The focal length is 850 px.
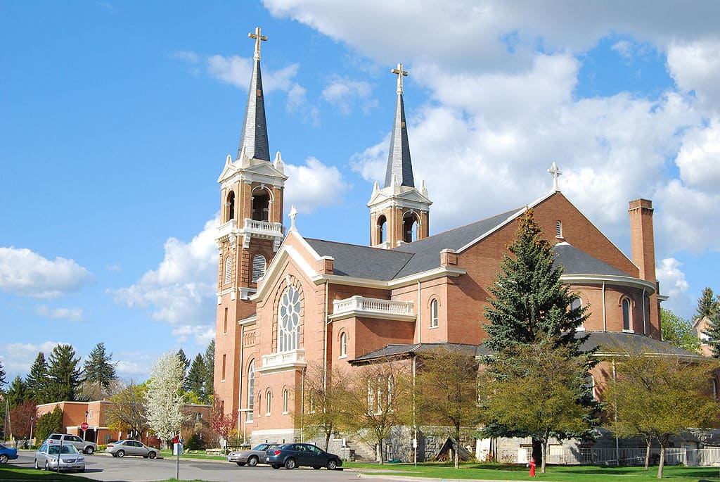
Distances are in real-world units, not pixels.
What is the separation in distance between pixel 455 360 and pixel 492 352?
212 cm

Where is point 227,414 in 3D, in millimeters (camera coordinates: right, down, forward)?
(-11661, 15218, 75188)

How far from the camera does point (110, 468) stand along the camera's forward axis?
42031mm

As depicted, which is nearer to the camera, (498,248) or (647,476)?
(647,476)

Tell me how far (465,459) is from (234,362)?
32631 mm

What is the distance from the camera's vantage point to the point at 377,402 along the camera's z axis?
1885 inches

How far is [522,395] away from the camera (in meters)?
39.0

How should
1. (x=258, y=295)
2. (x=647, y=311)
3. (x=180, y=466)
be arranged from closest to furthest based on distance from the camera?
1. (x=180, y=466)
2. (x=647, y=311)
3. (x=258, y=295)

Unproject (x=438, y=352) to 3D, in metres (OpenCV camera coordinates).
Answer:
(4.28, 6.10, 46.62)

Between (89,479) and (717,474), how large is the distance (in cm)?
2623

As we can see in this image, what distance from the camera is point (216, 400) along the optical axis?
3049 inches

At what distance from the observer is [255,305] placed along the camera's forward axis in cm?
7738

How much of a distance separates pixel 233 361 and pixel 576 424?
139ft

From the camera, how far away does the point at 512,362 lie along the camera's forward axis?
1666 inches

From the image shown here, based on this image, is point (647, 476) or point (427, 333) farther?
point (427, 333)

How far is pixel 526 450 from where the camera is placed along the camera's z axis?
151 feet

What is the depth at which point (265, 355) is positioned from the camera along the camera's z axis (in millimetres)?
63906

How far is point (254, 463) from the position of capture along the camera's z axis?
4547cm

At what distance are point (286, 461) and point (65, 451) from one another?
1061cm

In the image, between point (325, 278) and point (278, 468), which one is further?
point (325, 278)

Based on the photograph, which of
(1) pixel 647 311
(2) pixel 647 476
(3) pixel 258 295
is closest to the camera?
(2) pixel 647 476

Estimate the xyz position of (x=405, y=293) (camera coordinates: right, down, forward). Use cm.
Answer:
(315, 366, 5934)

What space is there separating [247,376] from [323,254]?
17.8 m
